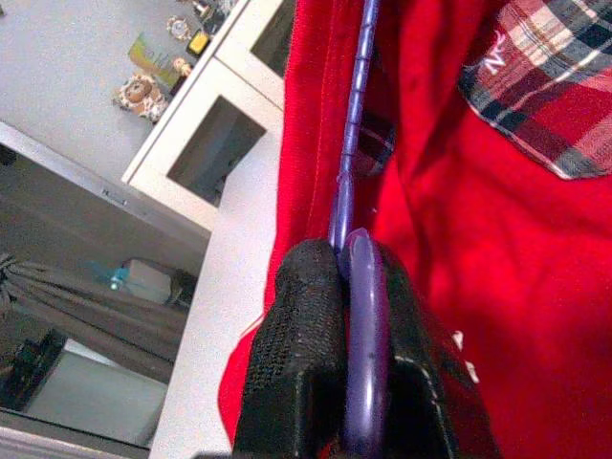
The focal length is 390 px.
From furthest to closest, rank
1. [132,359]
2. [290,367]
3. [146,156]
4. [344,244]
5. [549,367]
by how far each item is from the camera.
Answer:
[132,359] → [146,156] → [549,367] → [344,244] → [290,367]

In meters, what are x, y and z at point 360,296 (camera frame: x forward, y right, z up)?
(0.061, 0.008, -0.010)

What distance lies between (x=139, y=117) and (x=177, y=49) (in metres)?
0.240

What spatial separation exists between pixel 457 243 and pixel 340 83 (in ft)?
0.378

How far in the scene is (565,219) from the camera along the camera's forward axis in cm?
17.1

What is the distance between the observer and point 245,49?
3.038ft

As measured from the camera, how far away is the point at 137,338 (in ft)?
4.001

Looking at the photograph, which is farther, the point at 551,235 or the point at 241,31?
the point at 241,31

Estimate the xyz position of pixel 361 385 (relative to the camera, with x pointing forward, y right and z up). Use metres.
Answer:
(0.056, 0.008, -0.022)

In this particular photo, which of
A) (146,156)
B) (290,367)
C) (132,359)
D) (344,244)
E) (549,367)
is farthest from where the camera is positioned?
(132,359)

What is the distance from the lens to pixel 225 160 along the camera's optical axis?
0.974 metres

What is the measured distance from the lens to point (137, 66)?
1159 mm

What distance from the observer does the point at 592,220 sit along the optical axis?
0.531 ft

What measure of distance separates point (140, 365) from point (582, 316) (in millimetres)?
1316

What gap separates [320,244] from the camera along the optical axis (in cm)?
8.7

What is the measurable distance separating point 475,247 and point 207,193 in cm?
86.5

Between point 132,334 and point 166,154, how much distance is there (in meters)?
0.617

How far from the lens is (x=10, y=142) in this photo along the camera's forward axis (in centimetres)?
114.4

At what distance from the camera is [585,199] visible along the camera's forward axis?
0.539 ft

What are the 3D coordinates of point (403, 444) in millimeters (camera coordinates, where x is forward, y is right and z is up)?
(57, 14, -32)

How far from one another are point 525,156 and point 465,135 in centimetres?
2.9

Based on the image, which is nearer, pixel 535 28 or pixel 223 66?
pixel 535 28

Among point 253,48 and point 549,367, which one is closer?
point 549,367
